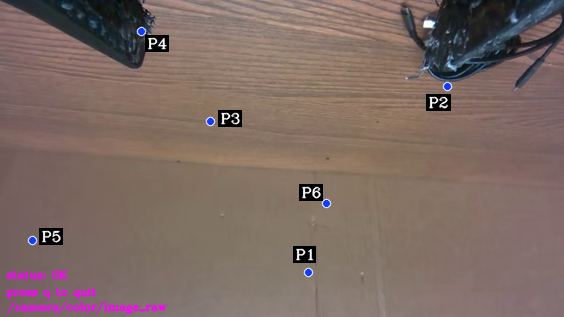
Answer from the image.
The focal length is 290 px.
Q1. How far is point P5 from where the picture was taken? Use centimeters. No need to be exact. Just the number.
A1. 52

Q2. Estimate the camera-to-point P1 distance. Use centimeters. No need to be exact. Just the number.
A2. 57

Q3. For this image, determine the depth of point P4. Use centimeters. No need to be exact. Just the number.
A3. 9

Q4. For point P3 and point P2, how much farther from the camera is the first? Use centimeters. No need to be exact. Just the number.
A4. 8

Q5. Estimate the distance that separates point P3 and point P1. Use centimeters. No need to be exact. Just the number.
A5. 35

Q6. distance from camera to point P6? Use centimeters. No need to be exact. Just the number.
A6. 63

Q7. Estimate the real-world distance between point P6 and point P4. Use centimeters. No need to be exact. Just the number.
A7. 58

